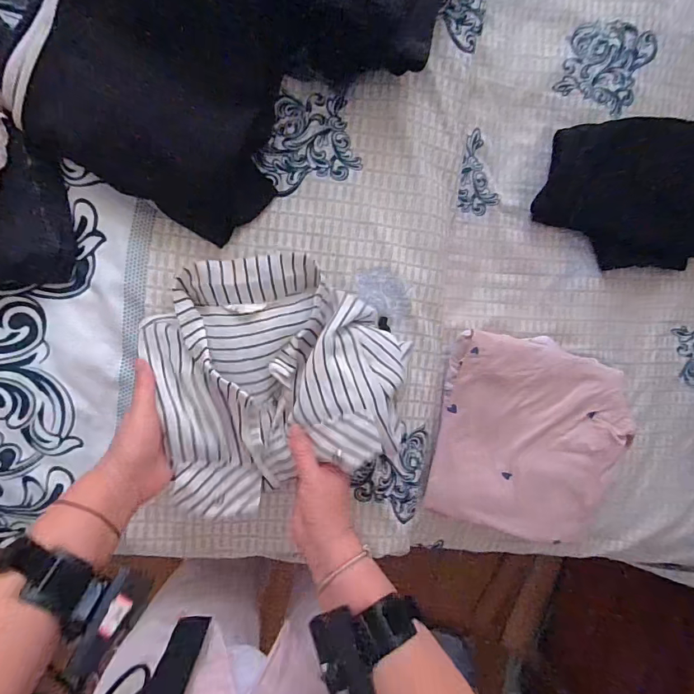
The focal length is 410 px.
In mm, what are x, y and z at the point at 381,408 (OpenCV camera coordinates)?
(35, 62, 420)

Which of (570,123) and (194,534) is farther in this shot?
(570,123)

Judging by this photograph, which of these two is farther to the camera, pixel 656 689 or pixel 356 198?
pixel 656 689

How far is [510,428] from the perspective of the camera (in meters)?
0.564

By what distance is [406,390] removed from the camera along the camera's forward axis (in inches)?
21.12

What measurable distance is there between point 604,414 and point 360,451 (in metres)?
0.367

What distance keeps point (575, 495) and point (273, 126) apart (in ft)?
2.053

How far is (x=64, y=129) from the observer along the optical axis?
439 millimetres

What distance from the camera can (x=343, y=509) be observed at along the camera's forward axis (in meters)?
0.402

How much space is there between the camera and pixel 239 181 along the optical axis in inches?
19.15

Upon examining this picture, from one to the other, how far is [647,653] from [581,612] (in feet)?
0.453

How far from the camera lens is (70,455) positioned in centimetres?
47.3

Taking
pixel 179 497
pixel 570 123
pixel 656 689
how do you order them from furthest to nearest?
pixel 656 689, pixel 570 123, pixel 179 497

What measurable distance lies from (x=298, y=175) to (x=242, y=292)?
0.572 feet

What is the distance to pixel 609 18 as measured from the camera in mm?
589

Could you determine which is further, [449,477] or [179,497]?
[449,477]

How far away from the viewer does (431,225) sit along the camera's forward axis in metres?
0.530

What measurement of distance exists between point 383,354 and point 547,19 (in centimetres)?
54.5

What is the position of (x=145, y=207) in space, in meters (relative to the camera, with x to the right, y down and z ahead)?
(-0.232, -0.161, 0.478)

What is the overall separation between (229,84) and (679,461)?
2.734 ft

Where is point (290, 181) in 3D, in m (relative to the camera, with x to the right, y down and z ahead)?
(-0.069, -0.202, 0.505)

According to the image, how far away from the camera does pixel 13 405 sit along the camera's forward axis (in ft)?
1.488

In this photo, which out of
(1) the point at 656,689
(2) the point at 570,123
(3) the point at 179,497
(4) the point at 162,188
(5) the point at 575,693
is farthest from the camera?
(5) the point at 575,693
